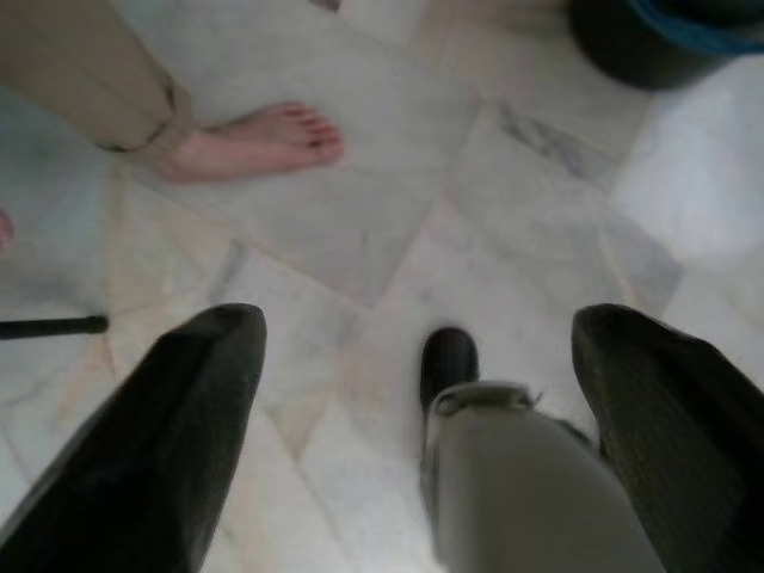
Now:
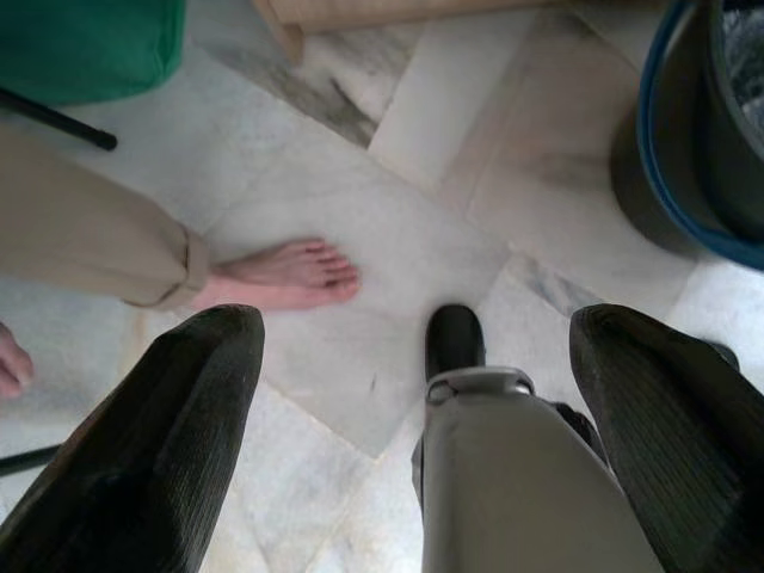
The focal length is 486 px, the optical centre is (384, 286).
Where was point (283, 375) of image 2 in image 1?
[273, 239]
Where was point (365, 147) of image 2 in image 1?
[335, 10]
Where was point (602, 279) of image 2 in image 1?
[571, 119]
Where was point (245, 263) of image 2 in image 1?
[225, 126]
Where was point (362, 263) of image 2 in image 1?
[343, 123]
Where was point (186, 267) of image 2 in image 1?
[173, 107]
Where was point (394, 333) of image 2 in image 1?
[380, 187]
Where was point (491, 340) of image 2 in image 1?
[472, 184]
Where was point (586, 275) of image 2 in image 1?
[556, 116]
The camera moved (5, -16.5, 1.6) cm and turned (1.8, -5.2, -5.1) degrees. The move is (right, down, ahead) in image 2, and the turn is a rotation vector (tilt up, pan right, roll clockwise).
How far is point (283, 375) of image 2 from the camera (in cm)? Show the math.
In image 1: (273, 239)
Lens distortion: small
With the camera's turn undone = (273, 239) rotated by (-1.8, 5.2, 5.1) degrees = (323, 247)
Shift in y = 247 - 375 = -128 px
Pixels from centre = 247 - 286 = -39 px
Depth = (focal length * move down - pixels from centre * move ahead) / shift = (486 * (-16.5) - (-39) * 1.6) / (-128) = (-8019 - (-62.4)) / (-128) = -7956.6 / (-128) = 62.2 cm
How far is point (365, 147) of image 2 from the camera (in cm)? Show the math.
In image 1: (335, 10)
Lens distortion: small
With the camera's turn undone = (335, 10) rotated by (-1.8, 5.2, 5.1) degrees = (403, 29)
Shift in y = 29 - 147 = -118 px
Pixels from centre = 29 - 286 = -257 px
Depth = (focal length * move down - pixels from centre * move ahead) / shift = (486 * (-16.5) - (-257) * 1.6) / (-118) = (-8019 - (-411.2)) / (-118) = -7607.8 / (-118) = 64.5 cm
